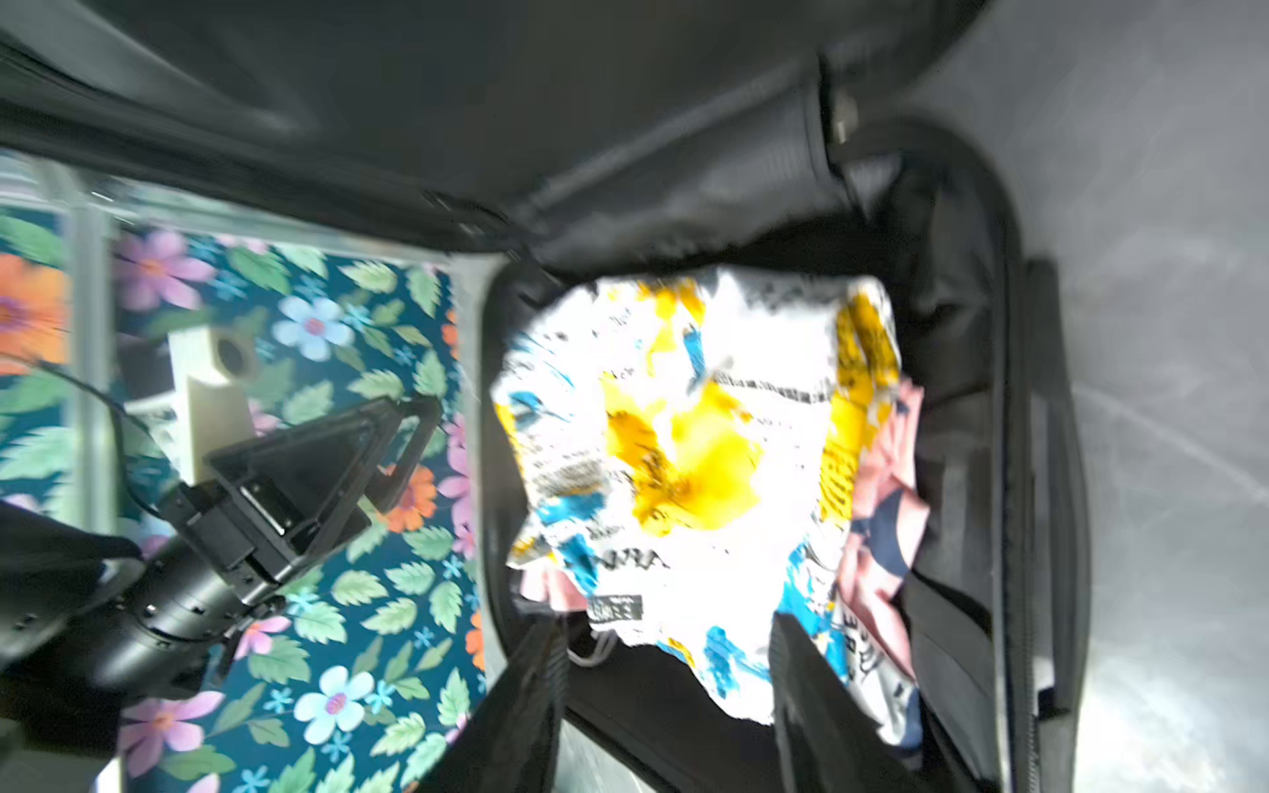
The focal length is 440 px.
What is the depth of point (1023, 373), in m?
0.14
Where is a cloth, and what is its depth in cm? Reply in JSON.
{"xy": [694, 400], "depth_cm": 25.1}
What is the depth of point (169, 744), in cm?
52.1
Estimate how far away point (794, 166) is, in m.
0.21
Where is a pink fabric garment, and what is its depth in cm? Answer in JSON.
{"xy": [887, 527], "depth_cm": 20.7}
